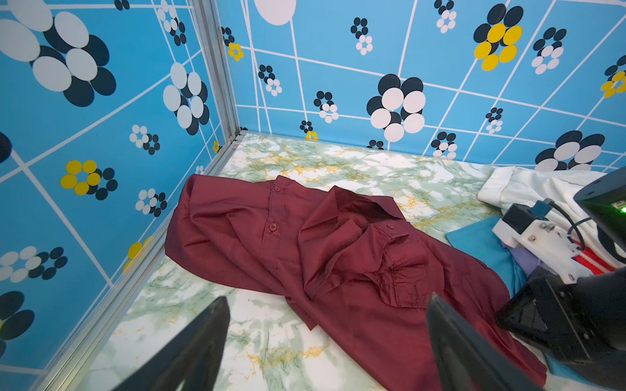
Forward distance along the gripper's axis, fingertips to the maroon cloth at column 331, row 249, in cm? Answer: Around 19.4 centimeters.
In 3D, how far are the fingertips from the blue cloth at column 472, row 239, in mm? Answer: Around 448 millimeters.
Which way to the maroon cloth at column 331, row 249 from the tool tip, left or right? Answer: Right.
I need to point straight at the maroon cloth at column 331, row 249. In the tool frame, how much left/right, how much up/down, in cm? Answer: Right by 1.4 centimeters; down by 14.6 centimeters.
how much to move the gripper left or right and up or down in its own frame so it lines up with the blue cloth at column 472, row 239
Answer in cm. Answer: Right by 29.5 centimeters; down by 19.8 centimeters.
